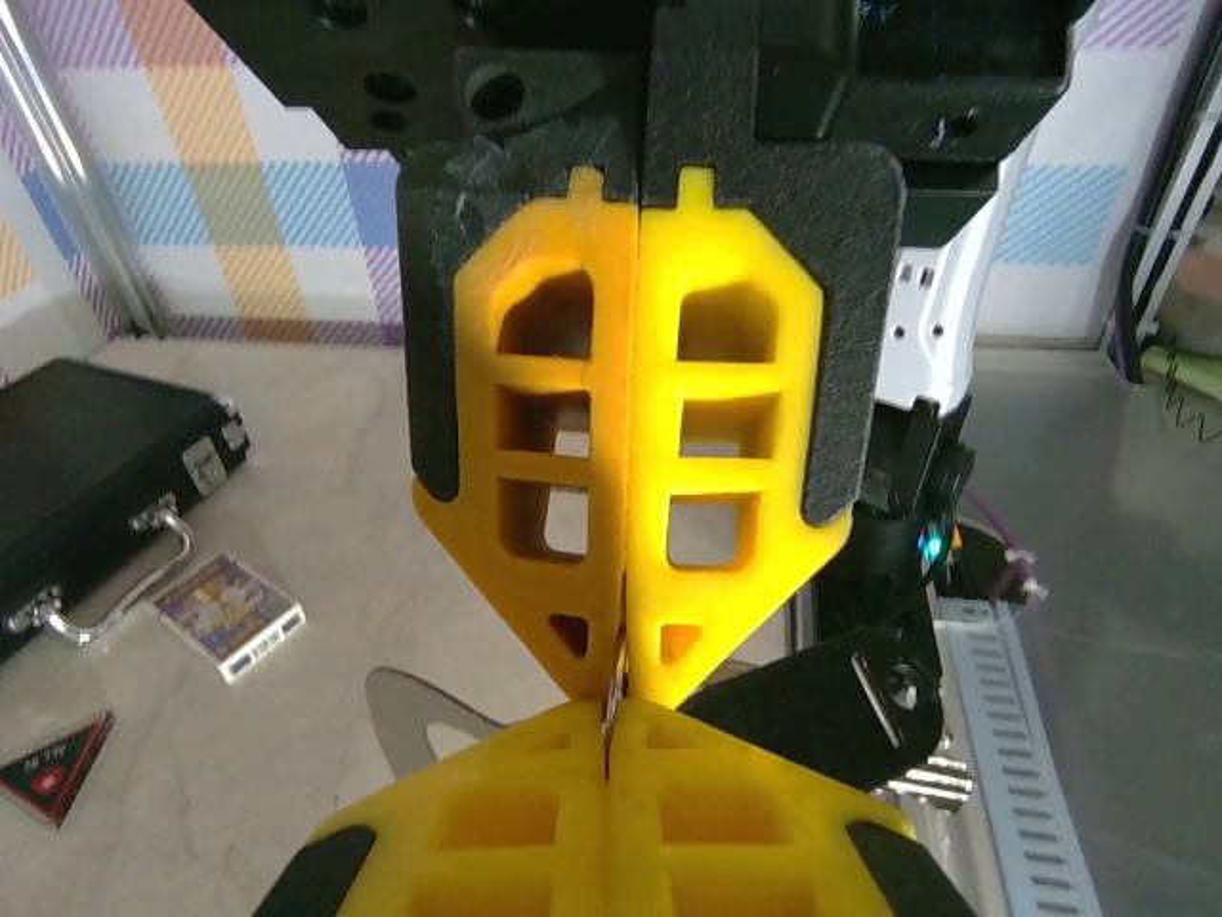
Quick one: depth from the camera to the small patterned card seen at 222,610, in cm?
48.1 cm

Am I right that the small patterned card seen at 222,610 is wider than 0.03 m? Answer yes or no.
Yes

